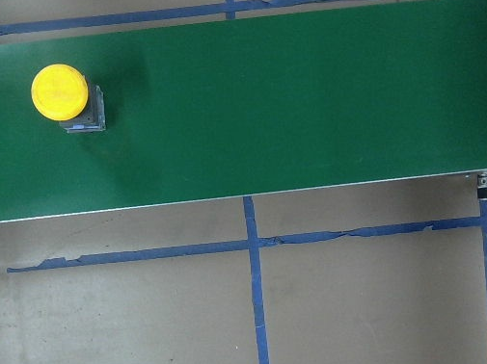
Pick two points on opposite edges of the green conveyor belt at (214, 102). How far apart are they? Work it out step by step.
Real size ~ 14.8 cm
Endpoints: (206, 23), (224, 195)
Size in pixels = sqrt((224 - 206)**2 + (195 - 23)**2) = 173 px
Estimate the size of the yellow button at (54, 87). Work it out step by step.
Real size ~ 4.0 cm
Endpoints: (39, 72), (79, 112)
Size in pixels = sqrt((79 - 39)**2 + (112 - 72)**2) = 57 px
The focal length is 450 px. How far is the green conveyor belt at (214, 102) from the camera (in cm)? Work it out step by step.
Distance from the camera = focal length * real size / size in pixels = 450 * 14.8 / 173 = 38.5 cm
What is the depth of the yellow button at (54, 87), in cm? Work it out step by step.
Distance from the camera = focal length * real size / size in pixels = 450 * 4.0 / 57 = 31.6 cm
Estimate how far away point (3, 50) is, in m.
0.380
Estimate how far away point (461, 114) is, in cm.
37.9
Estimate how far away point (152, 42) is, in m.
0.383
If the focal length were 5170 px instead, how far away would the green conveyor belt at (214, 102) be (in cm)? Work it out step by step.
Distance from the camera = focal length * real size / size in pixels = 5170 * 14.8 / 173 = 442.3 cm
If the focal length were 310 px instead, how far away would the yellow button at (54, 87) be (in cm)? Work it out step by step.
Distance from the camera = focal length * real size / size in pixels = 310 * 4.0 / 57 = 21.8 cm
